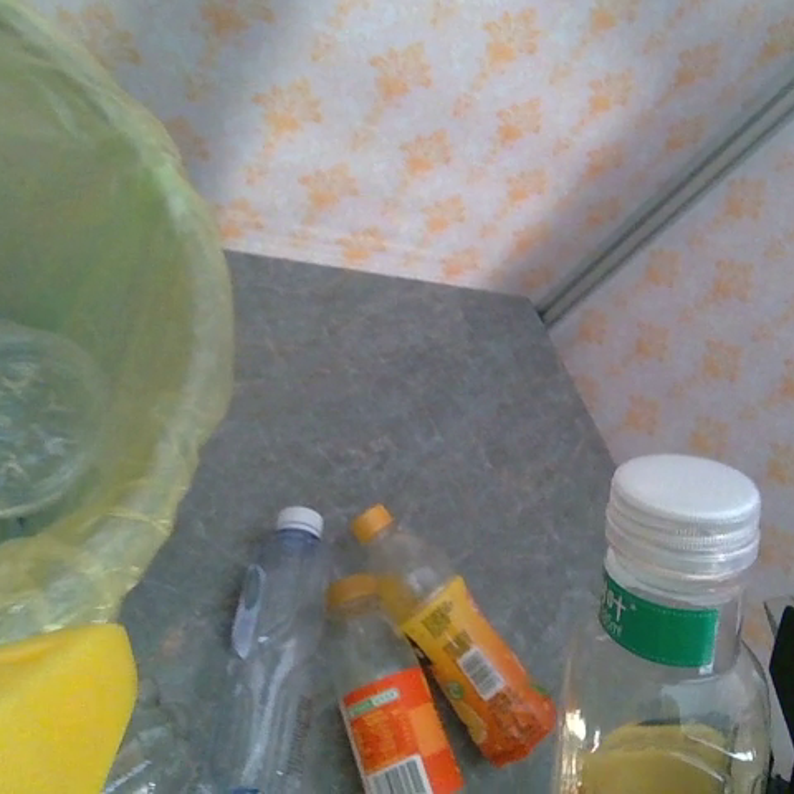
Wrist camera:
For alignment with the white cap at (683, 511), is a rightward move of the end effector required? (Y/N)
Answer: Y
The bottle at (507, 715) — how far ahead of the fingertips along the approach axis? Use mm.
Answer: 240 millimeters along the approach axis.
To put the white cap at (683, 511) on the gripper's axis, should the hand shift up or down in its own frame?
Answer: Shift down.
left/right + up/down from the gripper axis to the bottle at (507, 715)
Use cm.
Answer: The gripper should go 4.0 centimeters right and 32.2 centimeters down.
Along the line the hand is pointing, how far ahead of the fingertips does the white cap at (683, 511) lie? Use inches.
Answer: Roughly 2.7 inches ahead of the tips.
